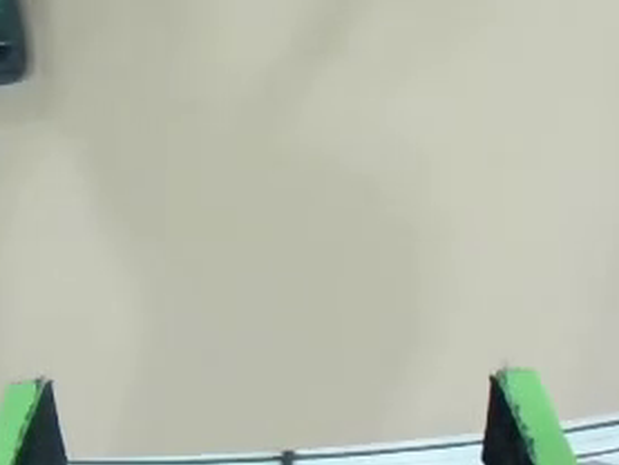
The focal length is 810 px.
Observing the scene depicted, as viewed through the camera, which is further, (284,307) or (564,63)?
(284,307)

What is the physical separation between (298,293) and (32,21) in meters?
0.184

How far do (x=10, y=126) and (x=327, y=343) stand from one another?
19.2 centimetres

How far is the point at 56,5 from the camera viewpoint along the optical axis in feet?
1.103

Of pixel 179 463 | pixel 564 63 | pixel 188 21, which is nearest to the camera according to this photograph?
pixel 188 21

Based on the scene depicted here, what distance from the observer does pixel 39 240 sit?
378mm

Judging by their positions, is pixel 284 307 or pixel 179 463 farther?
pixel 179 463

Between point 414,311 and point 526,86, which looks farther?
point 414,311

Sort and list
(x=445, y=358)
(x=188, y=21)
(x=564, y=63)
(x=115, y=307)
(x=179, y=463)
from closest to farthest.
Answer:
(x=188, y=21) → (x=564, y=63) → (x=115, y=307) → (x=445, y=358) → (x=179, y=463)

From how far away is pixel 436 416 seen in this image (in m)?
0.441

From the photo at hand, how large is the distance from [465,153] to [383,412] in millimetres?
151

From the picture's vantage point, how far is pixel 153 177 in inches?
14.64

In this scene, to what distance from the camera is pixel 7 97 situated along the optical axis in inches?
13.78

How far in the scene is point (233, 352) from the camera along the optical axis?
16.22 inches

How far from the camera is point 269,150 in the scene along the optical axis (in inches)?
14.66

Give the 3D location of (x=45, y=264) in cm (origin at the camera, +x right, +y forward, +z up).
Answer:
(-13.0, 38.4, -1.8)

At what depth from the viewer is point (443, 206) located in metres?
0.392

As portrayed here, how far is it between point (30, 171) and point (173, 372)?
0.421 ft

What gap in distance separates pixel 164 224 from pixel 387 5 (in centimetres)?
14.7

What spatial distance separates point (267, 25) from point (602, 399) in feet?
0.948

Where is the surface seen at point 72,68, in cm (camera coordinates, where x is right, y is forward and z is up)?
(-10.7, 34.8, 7.3)

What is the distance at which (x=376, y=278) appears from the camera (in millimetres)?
403

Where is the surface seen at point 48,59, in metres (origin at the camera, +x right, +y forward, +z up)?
(-0.118, 0.345, 0.077)
